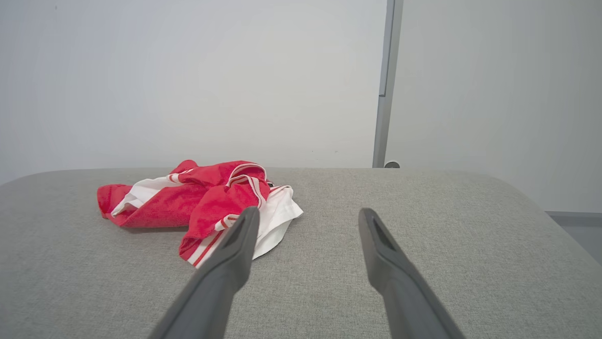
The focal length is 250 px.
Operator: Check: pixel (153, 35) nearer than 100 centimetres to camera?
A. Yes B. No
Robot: A. Yes
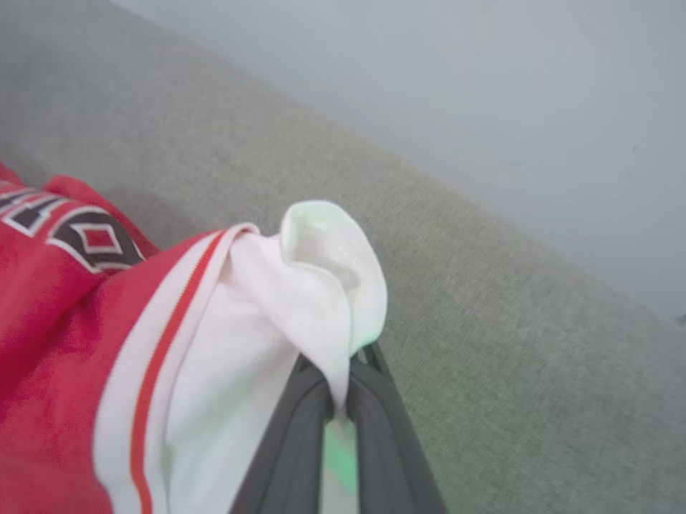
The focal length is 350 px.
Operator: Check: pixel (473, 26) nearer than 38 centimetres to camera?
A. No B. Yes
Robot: B. Yes
